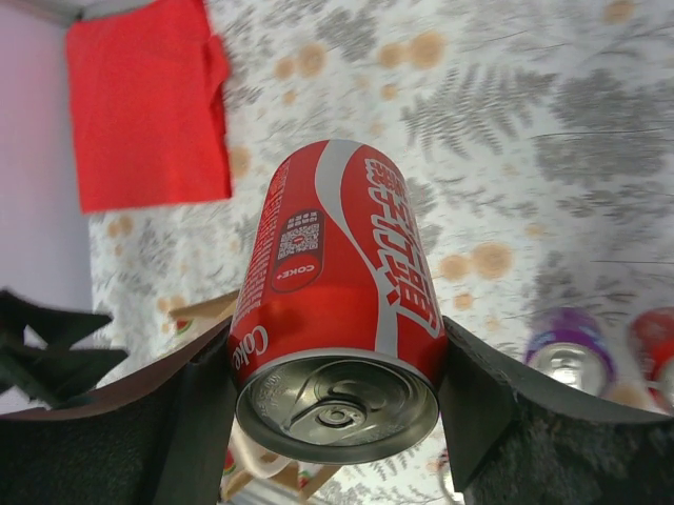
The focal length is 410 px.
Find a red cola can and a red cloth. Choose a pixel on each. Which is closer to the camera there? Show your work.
Red cola can: at (338, 342), depth ≈ 9.3 cm
Red cloth: at (149, 67), depth ≈ 62.5 cm
Comparison: 9.3 < 62.5
Closer to the camera: red cola can
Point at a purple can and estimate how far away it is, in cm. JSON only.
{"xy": [567, 349], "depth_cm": 31.0}
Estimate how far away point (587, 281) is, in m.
0.399
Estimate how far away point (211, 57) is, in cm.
56.7
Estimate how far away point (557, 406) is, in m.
0.062
